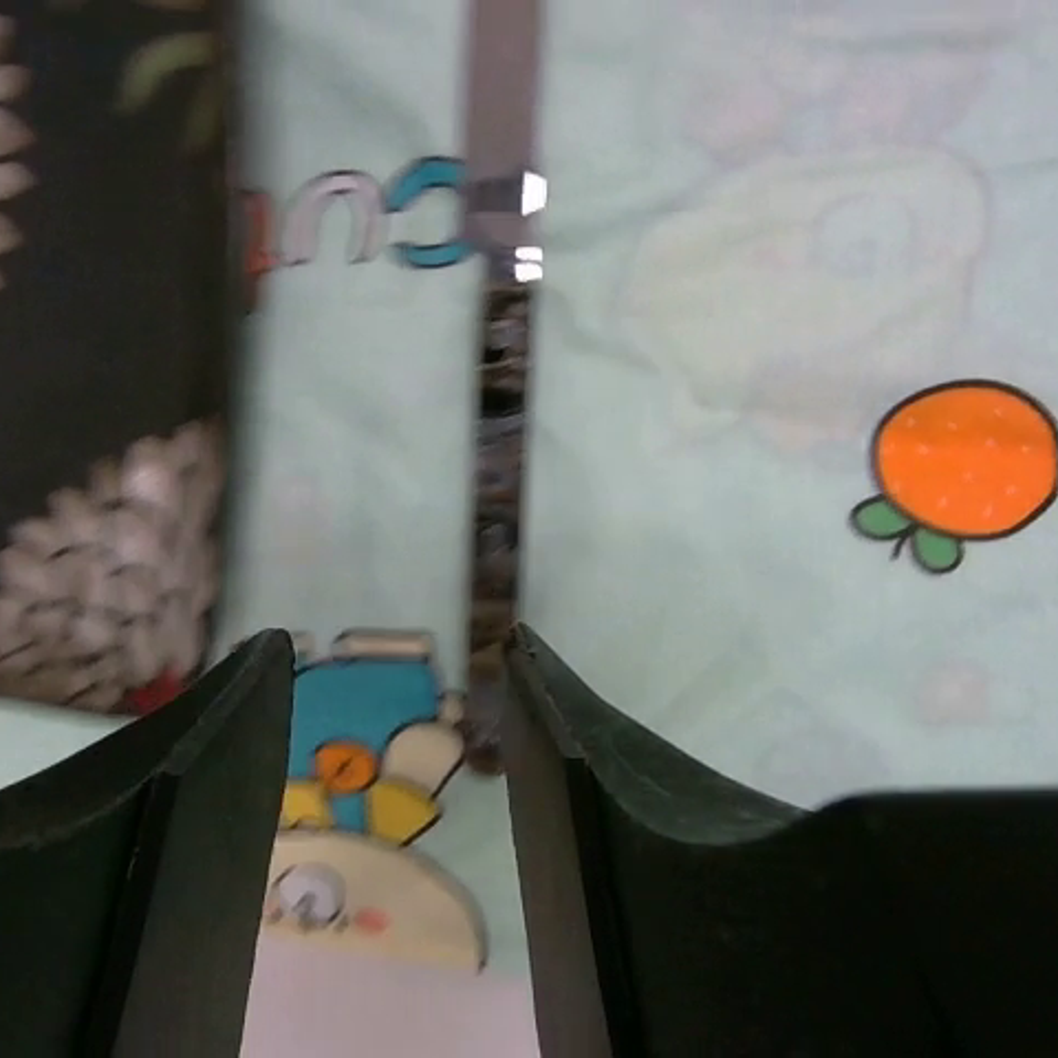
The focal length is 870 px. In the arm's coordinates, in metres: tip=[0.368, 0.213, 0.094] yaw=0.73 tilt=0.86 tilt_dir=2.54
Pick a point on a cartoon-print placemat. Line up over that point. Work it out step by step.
Cartoon-print placemat: at (825, 545)
Spot straight below the gripper: (472, 604)
Offset right in the image ≈ 0.078 m
Offset up in the image ≈ 0.014 m
Image right, in the arm's axes = (cos(yaw), sin(yaw)) = (cos(0.73), sin(0.73)) = (0.745, 0.667)
Image up, in the arm's axes = (-sin(yaw), cos(yaw)) = (-0.667, 0.745)
Move = offset right × image right + offset up × image up = 0.078 × (0.745, 0.667) + 0.014 × (-0.667, 0.745) = (0.049, 0.062) m
New position = tip + move = (0.368, 0.213) + (0.049, 0.062) = (0.417, 0.275) m
Distance to move = √(0.049² + 0.062²) = 0.079 m
Already lined up (within 0.02 m)? 0.079 ≥ 0.02, so no
